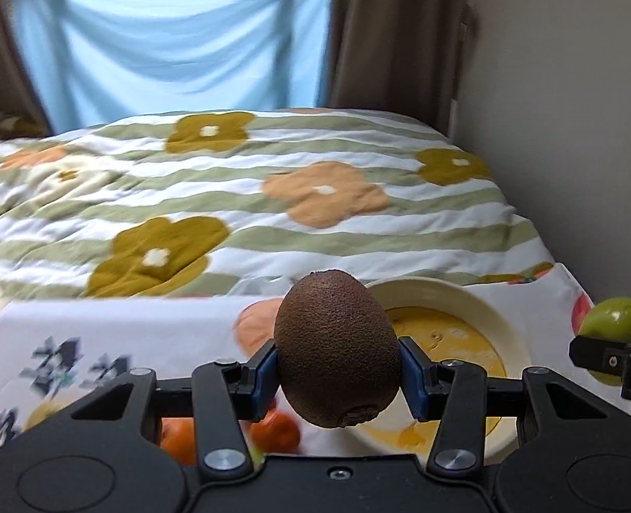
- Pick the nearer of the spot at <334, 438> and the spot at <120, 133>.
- Of the spot at <120, 133> and the spot at <334, 438>, the one nearer the lens is the spot at <334, 438>.
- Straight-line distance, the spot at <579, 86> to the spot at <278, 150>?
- A string stretched from the spot at <579, 86> to the spot at <278, 150> would measure 84.5 cm.
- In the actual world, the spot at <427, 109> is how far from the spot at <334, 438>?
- As the crow flies, the spot at <427, 109> to the spot at <334, 438> is 145.6 cm.
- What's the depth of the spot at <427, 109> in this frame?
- The spot at <427, 109> appears at a camera distance of 146.7 cm.
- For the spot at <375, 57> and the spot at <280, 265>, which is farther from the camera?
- Of the spot at <375, 57> and the spot at <280, 265>, the one farther from the camera is the spot at <375, 57>.
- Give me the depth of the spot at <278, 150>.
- From the viewpoint of this photo, the spot at <278, 150> is 106.1 cm away.
